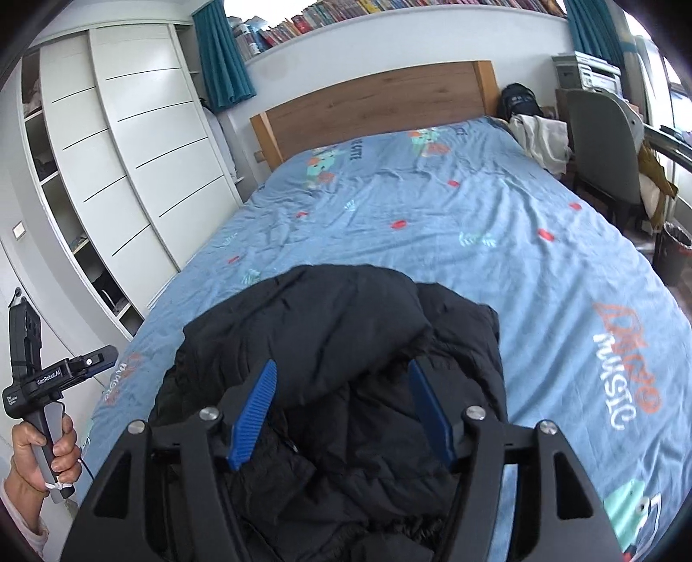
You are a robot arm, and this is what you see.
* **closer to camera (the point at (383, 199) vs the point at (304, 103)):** the point at (383, 199)
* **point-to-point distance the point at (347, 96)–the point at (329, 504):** 1.67 m
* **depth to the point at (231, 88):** 1.20 m
